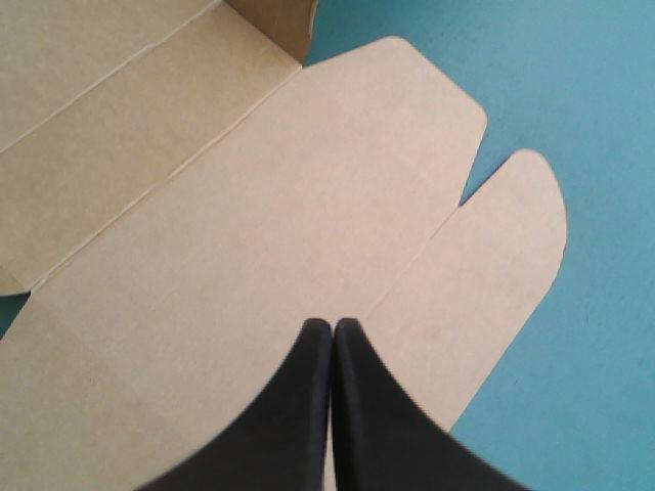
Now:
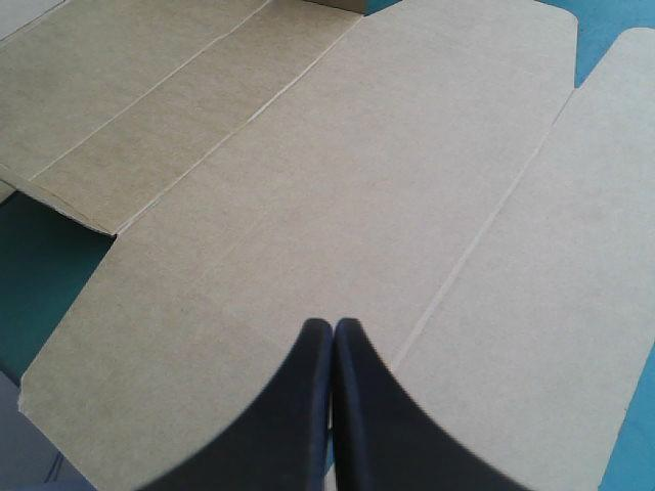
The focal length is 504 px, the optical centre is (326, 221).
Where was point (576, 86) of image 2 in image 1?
[460, 203]
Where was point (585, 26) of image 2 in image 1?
[491, 131]
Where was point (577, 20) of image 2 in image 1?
[486, 123]
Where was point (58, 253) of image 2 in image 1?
out of view
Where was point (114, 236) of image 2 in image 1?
[27, 293]
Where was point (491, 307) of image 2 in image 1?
hidden
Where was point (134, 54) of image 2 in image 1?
[51, 46]
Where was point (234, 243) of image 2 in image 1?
[142, 318]
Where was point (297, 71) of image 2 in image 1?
[225, 119]
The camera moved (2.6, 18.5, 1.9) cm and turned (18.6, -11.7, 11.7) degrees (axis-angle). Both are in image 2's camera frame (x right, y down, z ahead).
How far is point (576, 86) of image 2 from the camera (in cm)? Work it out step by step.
In image 1: (460, 203)
Lens distortion: small
Corrected for the turn = (460, 203) rotated by (-18.6, 11.7, -11.7) degrees = (596, 333)
Parallax in y = 333 - 86 = 247 px
Pixels from centre = 333 - 221 = 112 px
Depth = (focal length * move down - pixels from centre * move ahead) / parallax = (504 * 18.5 - 112 * 1.9) / 247 = (9324 - 212.8) / 247 = 9111.2 / 247 = 36.9 cm
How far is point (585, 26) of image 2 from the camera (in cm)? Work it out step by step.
In image 1: (491, 131)
Lens distortion: small
Corrected for the turn = (491, 131) rotated by (-18.6, 11.7, -11.7) degrees = (604, 250)
Parallax in y = 250 - 26 = 224 px
Pixels from centre = 250 - 221 = 29 px
Depth = (focal length * move down - pixels from centre * move ahead) / parallax = (504 * 18.5 - 29 * 1.9) / 224 = (9324 - 55.1) / 224 = 9268.9 / 224 = 41.4 cm
